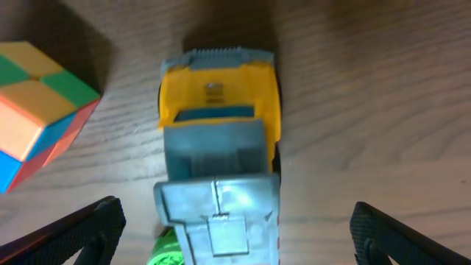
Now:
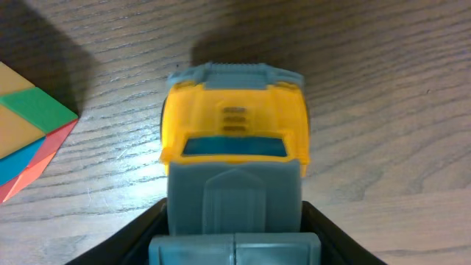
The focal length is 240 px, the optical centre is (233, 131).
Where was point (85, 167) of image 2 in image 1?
[106, 140]
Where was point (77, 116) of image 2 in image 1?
[99, 96]
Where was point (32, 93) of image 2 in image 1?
[64, 75]
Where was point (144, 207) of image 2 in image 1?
[157, 176]
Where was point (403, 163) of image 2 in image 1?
[383, 136]
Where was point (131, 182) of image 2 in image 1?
[145, 154]
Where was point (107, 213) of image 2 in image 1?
[125, 181]
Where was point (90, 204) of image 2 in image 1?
[110, 173]
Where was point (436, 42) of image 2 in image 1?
[410, 28]
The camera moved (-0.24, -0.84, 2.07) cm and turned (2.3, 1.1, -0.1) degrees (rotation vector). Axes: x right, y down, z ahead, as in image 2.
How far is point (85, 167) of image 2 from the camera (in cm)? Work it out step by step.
In image 1: (106, 140)
Lens distortion: small
Without the rotation = (106, 140) rotated by (-2.3, -1.1, 0.1) degrees = (100, 150)
Shift in y = 150 − 167 = -17 px
Pixels from centre = 150 − 131 = 19 px
Depth = (focal length × move down − pixels from centre × move ahead) / shift = (240 × (-0.84) − 19 × 2.07) / (-17) = (-201.6 − 39.33) / (-17) = -240.93 / (-17) = 14.2 cm
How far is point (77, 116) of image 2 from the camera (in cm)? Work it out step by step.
In image 1: (99, 96)
Lens distortion: small
Without the rotation = (99, 96) rotated by (-2.3, -1.1, 0.1) degrees = (94, 105)
Shift in x = 94 − 77 = 17 px
Pixels from centre = 94 − 233 = -139 px
Depth = (focal length × move right − pixels from centre × move ahead) / shift = (240 × (-0.24) − (-139) × 2.07) / 17 = (-57.6 − (-287.73)) / 17 = 230.13 / 17 = 13.5 cm
